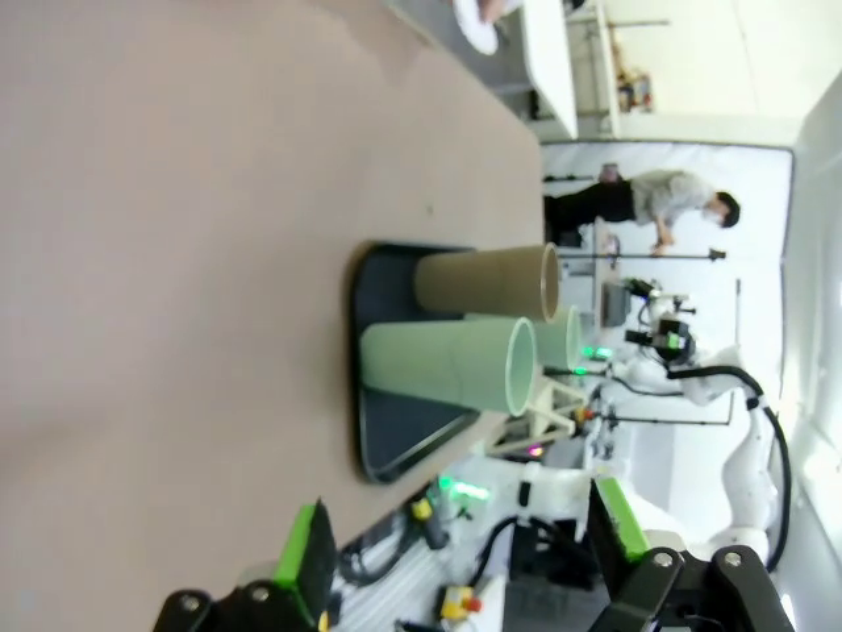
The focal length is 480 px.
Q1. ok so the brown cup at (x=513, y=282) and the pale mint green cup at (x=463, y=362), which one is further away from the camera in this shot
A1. the brown cup

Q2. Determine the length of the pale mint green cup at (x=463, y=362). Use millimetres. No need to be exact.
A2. approximately 171 millimetres

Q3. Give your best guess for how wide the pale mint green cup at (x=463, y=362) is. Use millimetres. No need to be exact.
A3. approximately 73 millimetres

